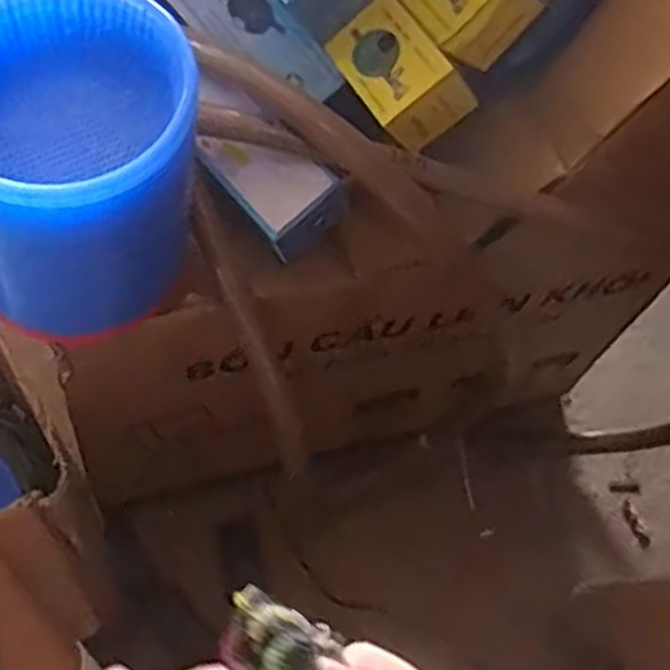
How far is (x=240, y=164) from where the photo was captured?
67.0 cm

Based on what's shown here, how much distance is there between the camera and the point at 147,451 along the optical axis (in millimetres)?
934

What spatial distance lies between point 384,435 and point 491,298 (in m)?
0.30

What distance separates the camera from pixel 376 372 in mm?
940

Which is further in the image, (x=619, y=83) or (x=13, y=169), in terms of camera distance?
(x=619, y=83)

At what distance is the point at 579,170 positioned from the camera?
0.70m

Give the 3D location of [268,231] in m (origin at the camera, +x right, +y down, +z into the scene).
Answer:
(-0.053, -0.083, 0.645)

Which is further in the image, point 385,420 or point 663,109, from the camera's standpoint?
point 385,420

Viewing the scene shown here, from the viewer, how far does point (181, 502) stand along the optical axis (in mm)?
1088

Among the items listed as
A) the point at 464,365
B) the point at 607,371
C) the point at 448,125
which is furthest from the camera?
the point at 607,371

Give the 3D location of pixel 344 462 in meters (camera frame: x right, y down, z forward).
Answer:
(0.009, 0.171, 1.124)

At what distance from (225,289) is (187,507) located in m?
0.49

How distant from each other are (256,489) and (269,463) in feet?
0.14

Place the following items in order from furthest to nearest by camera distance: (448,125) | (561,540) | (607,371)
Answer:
(607,371), (561,540), (448,125)

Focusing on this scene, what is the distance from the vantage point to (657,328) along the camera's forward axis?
4.523 feet

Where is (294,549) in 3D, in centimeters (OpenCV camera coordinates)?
(-5.9, 29.4, 114.3)

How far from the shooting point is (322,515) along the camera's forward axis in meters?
1.14

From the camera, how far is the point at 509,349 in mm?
1016

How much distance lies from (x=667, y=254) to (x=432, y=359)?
26.9 centimetres

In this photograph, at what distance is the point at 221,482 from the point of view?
1094mm

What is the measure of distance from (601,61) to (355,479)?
0.65 m

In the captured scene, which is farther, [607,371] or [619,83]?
[607,371]

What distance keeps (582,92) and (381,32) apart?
16.7 cm
